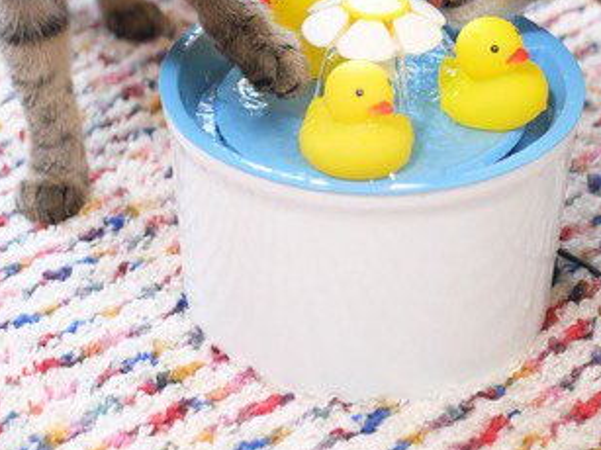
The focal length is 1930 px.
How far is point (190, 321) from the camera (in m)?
0.90
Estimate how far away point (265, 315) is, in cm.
84.5
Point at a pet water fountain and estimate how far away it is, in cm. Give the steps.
Location: (378, 237)
Edge pixels: (167, 116), (547, 280)
Apparent size = sqrt((547 - 167)^2 + (280 - 116)^2) = 414 px
True size ≈ 17.9 cm
Distance = focal length * true size / apparent size = 1930 * 17.9 / 414 = 83.4 cm
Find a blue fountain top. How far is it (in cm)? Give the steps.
Location: (214, 69)
Edge pixels: (167, 116), (574, 124)
Apparent size = sqrt((574 - 167)^2 + (124 - 116)^2) = 407 px
True size ≈ 18.5 cm
Distance = focal length * true size / apparent size = 1930 * 18.5 / 407 = 87.7 cm
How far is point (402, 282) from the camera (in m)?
0.82
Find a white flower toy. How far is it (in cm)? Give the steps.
Location: (374, 24)
Edge pixels: (302, 24), (441, 26)
Apparent size = sqrt((441 - 302)^2 + (26 - 24)^2) = 139 px
True size ≈ 6.1 cm
Distance = focal length * true size / apparent size = 1930 * 6.1 / 139 = 84.7 cm
